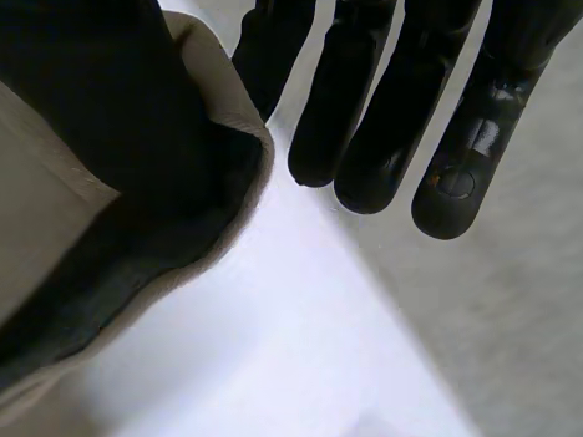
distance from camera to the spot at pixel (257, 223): 53 cm
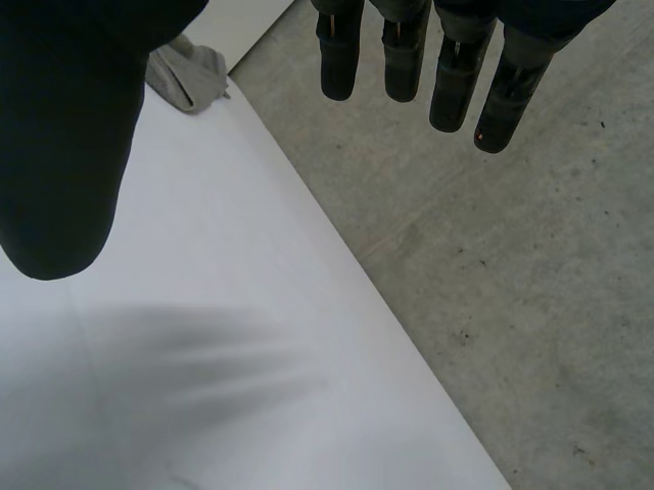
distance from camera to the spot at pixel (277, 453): 25 cm
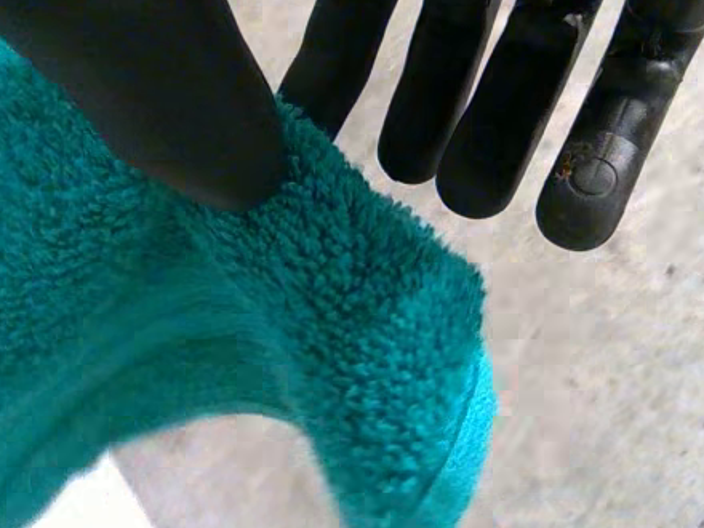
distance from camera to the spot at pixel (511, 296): 65 cm
